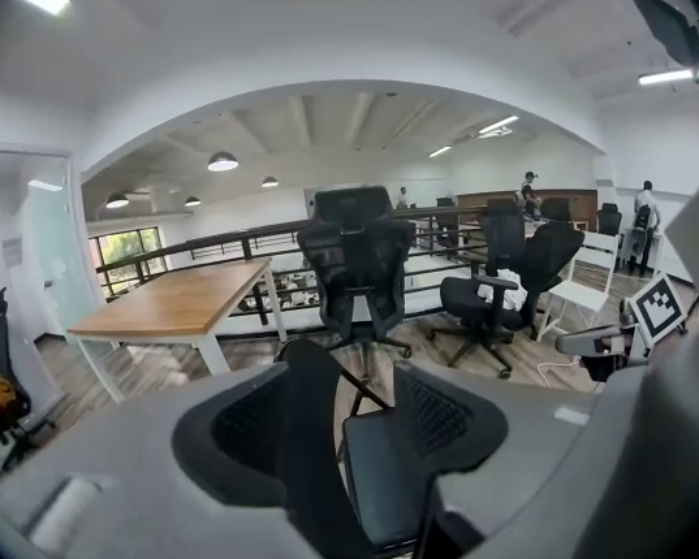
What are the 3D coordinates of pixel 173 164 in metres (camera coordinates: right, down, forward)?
(-4.793, -3.089, 3.704)

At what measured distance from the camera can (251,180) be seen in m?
5.295

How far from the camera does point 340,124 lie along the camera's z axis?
4.598 m

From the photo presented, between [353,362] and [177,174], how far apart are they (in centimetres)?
689.3

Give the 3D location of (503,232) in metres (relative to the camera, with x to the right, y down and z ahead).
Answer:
(1.447, -0.428, 1.553)

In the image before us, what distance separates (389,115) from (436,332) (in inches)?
213.92

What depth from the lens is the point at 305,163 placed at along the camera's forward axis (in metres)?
5.493

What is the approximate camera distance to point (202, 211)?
17.150ft

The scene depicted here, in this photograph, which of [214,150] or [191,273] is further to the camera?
[214,150]

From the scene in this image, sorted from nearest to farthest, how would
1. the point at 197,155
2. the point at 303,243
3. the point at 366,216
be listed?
the point at 366,216 < the point at 303,243 < the point at 197,155

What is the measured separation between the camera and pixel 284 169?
5421 millimetres

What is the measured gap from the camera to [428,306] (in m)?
1.904

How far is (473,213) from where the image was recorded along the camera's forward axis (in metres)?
1.721

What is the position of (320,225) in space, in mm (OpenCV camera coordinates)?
(-123, -234, 821)

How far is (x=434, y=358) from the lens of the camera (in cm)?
131.3

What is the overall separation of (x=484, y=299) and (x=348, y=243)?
3.109 ft

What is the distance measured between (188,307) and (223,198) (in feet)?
20.702

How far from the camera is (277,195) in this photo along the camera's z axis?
5632 millimetres

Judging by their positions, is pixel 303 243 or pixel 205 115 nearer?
pixel 303 243

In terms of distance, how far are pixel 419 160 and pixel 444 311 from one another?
6.198 m

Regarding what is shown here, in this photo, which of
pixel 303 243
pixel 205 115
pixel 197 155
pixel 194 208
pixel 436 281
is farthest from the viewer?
pixel 194 208

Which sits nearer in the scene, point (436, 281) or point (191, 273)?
point (191, 273)

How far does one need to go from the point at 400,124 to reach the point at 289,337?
6.143 metres
